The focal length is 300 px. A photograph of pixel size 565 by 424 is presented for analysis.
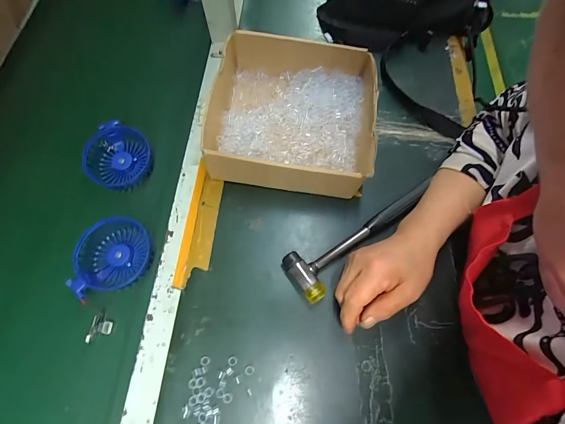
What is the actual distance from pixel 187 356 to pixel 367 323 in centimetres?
19.7

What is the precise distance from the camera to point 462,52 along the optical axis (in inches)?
20.26

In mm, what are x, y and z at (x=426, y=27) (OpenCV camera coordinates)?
(234, -300, 492)

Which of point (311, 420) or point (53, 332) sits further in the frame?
point (53, 332)

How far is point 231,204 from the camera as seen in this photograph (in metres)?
0.40

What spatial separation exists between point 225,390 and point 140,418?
0.306 ft

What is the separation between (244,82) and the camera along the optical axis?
453mm

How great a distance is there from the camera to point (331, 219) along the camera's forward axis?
406 mm

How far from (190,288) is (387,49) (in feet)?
1.54

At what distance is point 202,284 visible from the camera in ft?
1.19

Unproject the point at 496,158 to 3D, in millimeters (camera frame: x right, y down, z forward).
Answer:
(246, -61, 347)

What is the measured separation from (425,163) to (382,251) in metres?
0.20

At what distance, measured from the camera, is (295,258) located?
357 mm

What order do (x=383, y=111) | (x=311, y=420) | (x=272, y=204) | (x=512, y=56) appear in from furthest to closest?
(x=512, y=56) → (x=383, y=111) → (x=272, y=204) → (x=311, y=420)

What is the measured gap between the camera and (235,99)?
43.9 cm

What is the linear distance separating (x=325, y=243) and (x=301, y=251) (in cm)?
3.4

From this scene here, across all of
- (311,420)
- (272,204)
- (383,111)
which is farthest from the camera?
(383,111)

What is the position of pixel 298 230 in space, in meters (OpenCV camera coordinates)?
(0.021, 0.024, 0.398)

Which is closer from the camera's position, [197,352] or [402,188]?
[197,352]

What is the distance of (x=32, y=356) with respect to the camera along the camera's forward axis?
0.46m

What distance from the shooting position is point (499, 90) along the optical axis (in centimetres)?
131.1

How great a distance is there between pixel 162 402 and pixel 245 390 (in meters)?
0.09

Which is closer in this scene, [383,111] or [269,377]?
[269,377]
